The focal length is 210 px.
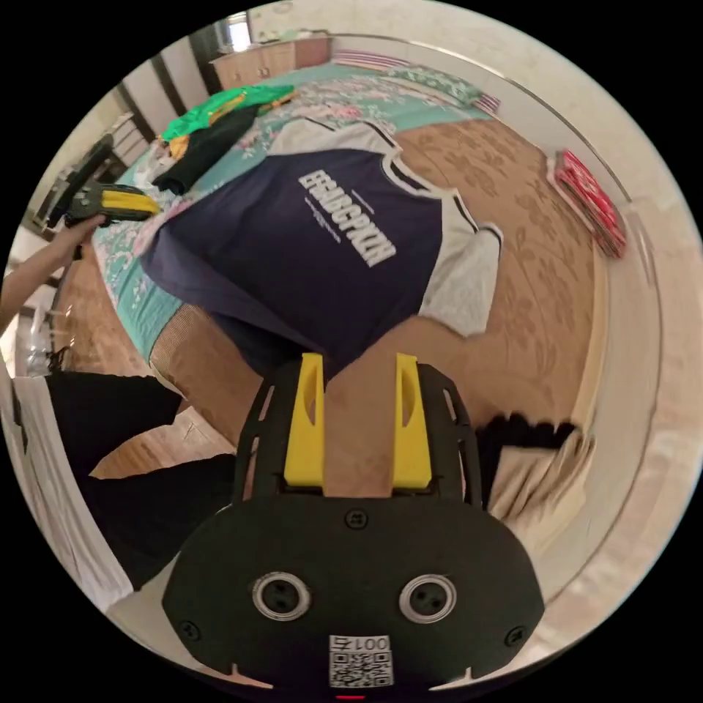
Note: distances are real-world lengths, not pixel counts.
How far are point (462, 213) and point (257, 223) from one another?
0.425m

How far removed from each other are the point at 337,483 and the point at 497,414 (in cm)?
31.2

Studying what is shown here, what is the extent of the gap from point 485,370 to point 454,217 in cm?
32.2

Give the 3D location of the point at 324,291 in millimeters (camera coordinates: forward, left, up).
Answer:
(322, 47, 110)

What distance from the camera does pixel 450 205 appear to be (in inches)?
13.70

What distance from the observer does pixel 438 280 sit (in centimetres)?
32.9

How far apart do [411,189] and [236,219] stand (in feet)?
1.226

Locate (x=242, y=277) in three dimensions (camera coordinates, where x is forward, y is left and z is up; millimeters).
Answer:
(310, 192, 143)

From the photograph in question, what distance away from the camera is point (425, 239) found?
34.2 centimetres

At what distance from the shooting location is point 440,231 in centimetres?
34.5

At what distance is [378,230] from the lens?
1.112 feet

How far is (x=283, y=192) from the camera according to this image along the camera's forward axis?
1.086 ft

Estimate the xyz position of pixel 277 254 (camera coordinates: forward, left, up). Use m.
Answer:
(0.319, 0.134, 0.184)

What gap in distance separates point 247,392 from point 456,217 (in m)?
0.525

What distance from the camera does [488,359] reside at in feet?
1.090

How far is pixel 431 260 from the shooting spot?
1.105 feet

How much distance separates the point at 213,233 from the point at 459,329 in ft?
1.648

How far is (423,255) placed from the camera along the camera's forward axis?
0.338 meters
